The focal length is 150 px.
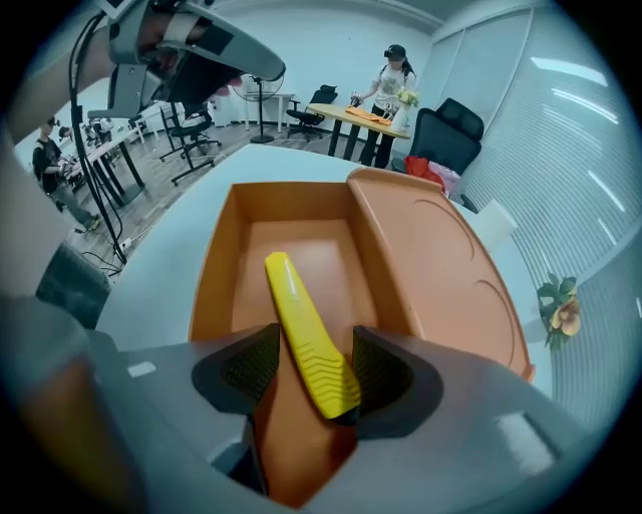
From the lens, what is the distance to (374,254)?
0.116 m

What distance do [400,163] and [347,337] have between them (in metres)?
1.019

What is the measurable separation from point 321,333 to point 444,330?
8.1 centimetres

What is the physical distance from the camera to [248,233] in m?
0.167

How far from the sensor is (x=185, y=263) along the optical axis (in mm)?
134

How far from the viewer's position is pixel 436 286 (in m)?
0.088

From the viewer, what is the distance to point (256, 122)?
270.6 cm

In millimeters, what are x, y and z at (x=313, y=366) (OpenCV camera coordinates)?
(-4, 75, 88)

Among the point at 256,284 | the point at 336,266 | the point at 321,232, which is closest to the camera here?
the point at 256,284

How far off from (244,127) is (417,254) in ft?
13.085

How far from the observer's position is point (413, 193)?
151 millimetres

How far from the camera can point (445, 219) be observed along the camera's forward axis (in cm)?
13.7

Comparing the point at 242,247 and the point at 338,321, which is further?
the point at 242,247

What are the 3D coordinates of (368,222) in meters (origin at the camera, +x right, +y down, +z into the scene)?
(0.039, -0.026, 0.117)

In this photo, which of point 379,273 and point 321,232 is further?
point 321,232

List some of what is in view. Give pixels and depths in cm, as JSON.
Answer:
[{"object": "knife", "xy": [300, 337], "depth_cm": 9.8}]

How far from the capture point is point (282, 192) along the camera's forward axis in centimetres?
14.5

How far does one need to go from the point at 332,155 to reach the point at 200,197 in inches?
67.11
